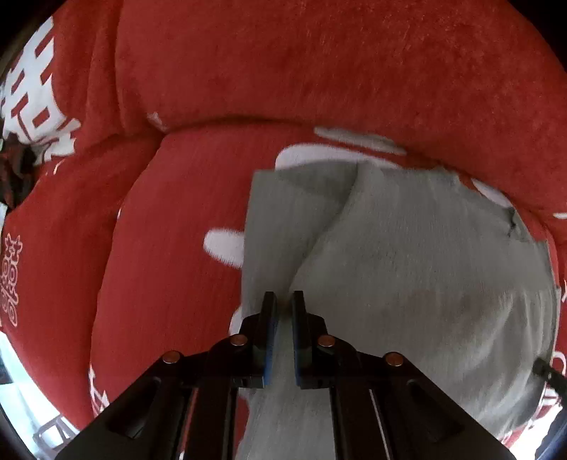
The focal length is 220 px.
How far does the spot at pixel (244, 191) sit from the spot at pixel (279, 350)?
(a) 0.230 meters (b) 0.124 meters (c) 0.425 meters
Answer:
b
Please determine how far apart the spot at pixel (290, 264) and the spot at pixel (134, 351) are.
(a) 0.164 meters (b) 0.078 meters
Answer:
a
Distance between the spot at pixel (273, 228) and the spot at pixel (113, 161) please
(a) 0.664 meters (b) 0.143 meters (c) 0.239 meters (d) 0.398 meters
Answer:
c
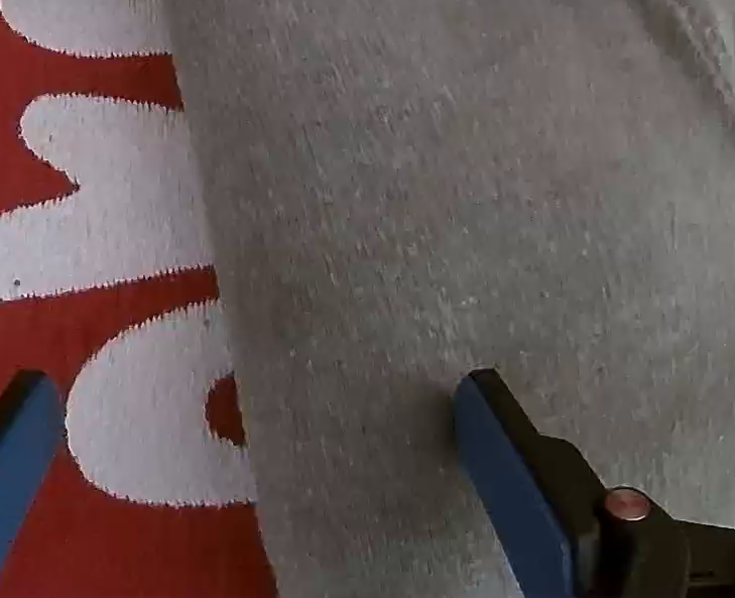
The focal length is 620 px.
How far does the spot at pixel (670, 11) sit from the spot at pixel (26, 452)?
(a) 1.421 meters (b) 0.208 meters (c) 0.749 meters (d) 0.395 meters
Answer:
b
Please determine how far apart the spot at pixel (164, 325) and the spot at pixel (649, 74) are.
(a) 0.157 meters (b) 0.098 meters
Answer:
a
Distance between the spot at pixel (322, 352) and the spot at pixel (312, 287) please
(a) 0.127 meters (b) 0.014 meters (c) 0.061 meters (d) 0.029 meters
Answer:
b
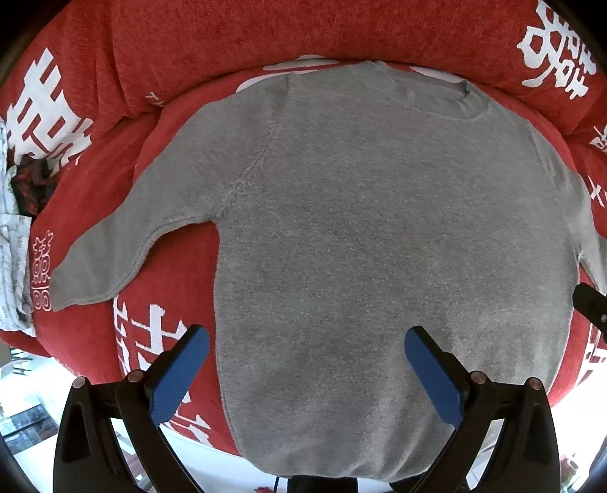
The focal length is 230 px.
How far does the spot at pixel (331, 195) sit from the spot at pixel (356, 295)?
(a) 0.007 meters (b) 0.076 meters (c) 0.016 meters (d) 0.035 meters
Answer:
b
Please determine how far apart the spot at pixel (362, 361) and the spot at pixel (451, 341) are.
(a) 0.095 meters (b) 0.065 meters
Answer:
b
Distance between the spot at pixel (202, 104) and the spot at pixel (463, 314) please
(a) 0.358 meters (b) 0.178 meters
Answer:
a
